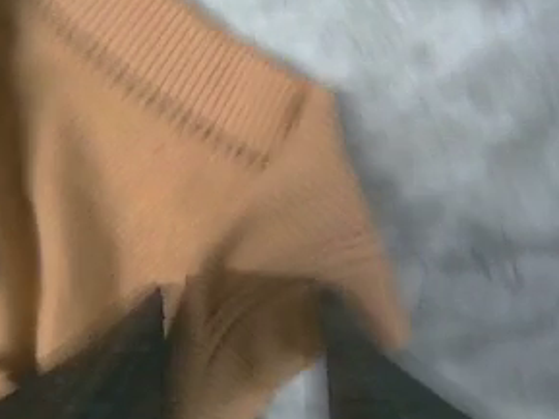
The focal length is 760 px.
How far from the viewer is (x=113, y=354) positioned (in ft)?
0.35

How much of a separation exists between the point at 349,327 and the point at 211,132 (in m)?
0.05

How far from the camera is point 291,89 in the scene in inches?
5.97

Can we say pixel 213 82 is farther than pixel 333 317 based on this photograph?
Yes

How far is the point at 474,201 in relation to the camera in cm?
15.6

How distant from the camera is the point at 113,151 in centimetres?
16.2

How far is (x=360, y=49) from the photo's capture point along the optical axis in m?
0.15

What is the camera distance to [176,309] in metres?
0.16

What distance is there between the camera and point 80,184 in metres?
0.16

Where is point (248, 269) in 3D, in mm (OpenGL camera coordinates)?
(-6, -12, -155)

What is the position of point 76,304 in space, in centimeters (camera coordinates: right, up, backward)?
(-4.4, -2.1, -16.5)

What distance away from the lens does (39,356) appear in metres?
0.17

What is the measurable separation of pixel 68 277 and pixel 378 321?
0.07m

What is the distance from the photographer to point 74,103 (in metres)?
0.16

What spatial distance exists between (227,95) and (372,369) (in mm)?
72

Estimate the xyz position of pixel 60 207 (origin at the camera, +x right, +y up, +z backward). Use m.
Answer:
(-0.047, 0.000, -0.162)

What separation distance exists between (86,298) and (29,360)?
0.02 m

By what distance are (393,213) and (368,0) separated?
43 mm

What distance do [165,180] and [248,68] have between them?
3.0 centimetres

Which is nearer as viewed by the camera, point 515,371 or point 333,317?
point 333,317
